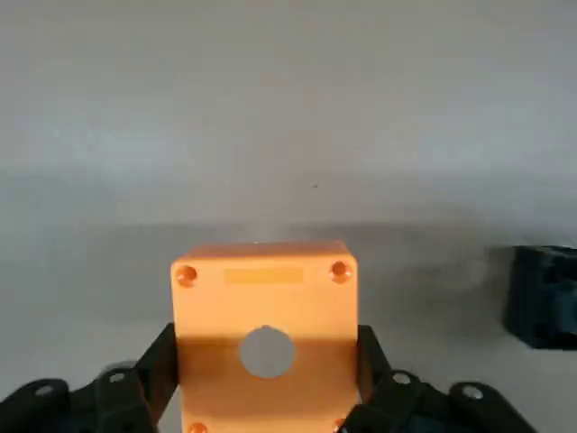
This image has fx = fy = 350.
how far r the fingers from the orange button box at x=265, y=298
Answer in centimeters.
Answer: 3.3 centimeters
